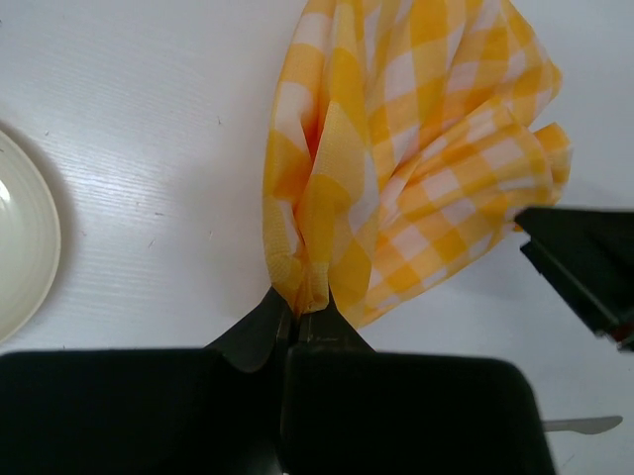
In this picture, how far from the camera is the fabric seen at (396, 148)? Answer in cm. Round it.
31 cm.
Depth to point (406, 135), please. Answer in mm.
308 mm.
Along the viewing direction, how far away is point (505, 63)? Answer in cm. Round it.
33 cm.
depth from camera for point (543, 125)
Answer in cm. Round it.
44 cm.
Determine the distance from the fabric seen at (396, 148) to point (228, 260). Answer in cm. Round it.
17 cm.
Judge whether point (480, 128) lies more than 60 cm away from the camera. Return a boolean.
False
